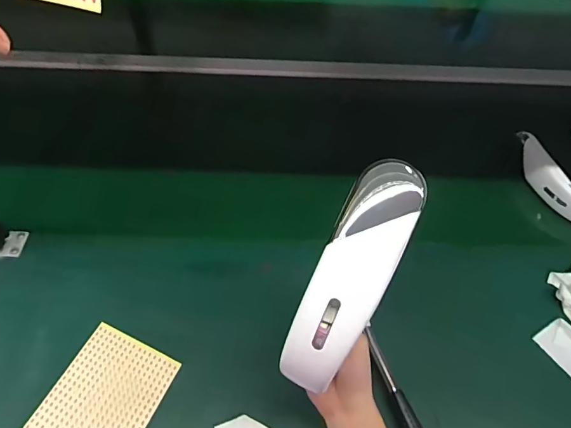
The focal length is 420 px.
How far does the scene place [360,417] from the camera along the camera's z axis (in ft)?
1.294

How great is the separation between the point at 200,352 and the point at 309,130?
1077 mm

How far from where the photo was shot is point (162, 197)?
759 mm

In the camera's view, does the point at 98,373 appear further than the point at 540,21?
No

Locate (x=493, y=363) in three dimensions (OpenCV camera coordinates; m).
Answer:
(0.277, 0.198, 0.574)

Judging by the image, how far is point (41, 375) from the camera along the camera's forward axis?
18.74 inches

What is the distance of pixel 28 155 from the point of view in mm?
705

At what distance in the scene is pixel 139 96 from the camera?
79.2 centimetres

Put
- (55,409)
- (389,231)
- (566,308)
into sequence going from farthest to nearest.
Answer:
1. (566,308)
2. (55,409)
3. (389,231)

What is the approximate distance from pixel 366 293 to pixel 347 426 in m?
0.170

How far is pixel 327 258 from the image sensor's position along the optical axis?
12.25 inches

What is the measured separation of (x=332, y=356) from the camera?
305mm

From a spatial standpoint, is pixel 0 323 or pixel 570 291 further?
pixel 570 291

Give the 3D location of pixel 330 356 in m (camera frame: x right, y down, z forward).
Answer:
(0.032, 0.103, 0.305)

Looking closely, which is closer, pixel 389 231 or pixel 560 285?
pixel 389 231

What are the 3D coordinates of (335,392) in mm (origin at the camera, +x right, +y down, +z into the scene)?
(47, 170, 406)

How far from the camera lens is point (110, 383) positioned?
0.465 m

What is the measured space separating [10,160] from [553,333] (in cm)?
85.3

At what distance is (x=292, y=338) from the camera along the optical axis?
1.053 feet

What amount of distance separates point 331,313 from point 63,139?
24.61 inches

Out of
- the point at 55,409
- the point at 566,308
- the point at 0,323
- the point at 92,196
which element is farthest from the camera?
the point at 92,196

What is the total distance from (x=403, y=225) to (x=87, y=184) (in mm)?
598

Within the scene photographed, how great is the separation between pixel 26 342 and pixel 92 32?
98.9 centimetres
